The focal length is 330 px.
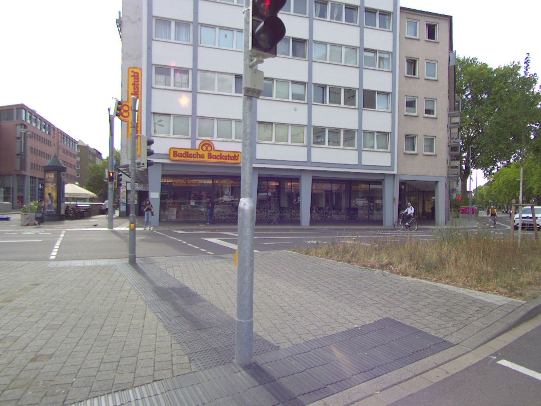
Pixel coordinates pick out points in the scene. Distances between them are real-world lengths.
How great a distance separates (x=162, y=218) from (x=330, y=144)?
40.2 ft

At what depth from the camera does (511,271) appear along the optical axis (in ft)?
20.1

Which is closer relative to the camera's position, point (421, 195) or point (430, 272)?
point (430, 272)

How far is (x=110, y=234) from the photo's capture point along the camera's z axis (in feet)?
42.4

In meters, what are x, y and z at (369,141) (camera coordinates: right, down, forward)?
(7.12, -4.27, 24.34)

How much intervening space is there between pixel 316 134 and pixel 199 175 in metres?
11.0

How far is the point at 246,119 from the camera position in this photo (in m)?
3.14

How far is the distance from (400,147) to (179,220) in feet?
55.6

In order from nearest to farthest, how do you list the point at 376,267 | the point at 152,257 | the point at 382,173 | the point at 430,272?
the point at 430,272 < the point at 376,267 < the point at 152,257 < the point at 382,173

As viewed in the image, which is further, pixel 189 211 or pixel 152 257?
pixel 189 211

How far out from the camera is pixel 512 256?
7.63m

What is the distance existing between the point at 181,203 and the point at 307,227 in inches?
552

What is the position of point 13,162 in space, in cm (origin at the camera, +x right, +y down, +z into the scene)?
(-5126, -774, 6427)

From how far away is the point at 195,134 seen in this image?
809 inches

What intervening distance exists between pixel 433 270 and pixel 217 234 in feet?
29.3

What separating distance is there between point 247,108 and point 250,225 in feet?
3.46

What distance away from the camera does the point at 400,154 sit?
2547cm

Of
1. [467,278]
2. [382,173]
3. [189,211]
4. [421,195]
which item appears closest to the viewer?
[467,278]

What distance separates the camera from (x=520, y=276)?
595cm

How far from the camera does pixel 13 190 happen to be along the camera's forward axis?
64.5 metres

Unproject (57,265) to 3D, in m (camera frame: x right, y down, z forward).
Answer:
(-4.76, 1.34, 7.24)

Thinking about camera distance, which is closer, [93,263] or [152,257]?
[93,263]

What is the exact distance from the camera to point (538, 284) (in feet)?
18.5
